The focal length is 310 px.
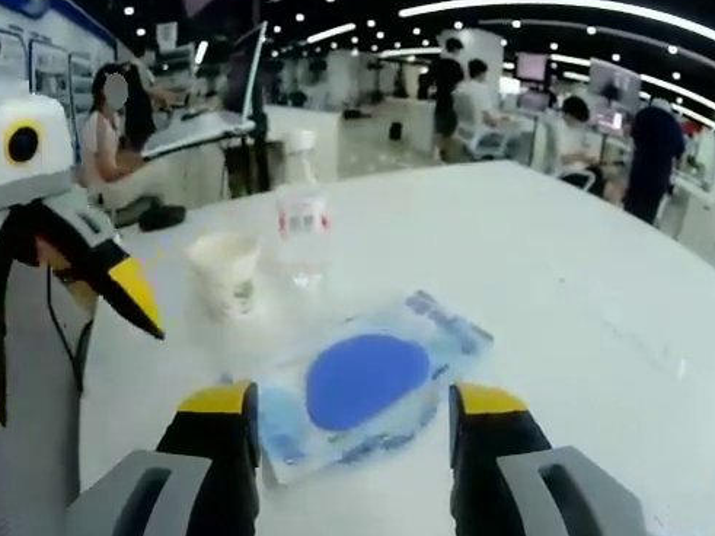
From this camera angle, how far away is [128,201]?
4.011 feet

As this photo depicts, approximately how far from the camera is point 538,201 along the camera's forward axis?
648 mm

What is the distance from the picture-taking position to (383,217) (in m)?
0.53

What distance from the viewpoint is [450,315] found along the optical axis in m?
0.29

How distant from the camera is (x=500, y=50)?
4.08m

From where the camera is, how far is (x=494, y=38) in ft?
13.05

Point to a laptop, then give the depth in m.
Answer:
(206, 128), 0.618 m

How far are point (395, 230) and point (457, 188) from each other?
29.5 cm

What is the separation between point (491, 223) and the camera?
526 millimetres

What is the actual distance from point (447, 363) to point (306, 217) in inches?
7.83

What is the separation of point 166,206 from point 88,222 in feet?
1.48

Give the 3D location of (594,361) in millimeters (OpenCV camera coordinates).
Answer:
(257, 106, 251)

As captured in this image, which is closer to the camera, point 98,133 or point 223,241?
point 223,241

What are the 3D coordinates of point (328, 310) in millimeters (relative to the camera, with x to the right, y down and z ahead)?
(-31, 46, 329)

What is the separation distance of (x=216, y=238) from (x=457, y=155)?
3.23 meters

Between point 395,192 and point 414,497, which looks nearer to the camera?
point 414,497

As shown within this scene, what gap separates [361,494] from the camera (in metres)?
0.17

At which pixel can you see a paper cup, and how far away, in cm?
(227,274), 26.3 cm

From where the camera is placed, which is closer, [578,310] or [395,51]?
[578,310]

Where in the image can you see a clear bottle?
[303,227]
